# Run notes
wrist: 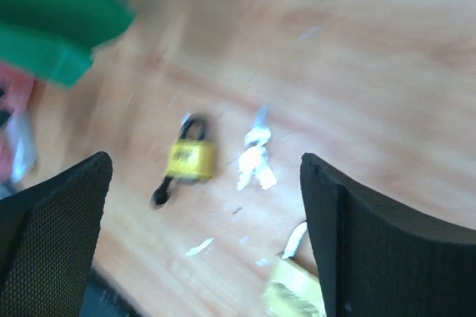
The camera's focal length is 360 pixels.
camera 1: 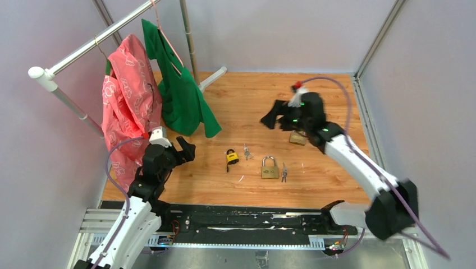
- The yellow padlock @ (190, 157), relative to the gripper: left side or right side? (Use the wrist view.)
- Left
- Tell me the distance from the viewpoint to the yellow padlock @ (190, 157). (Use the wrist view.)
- Around 376mm
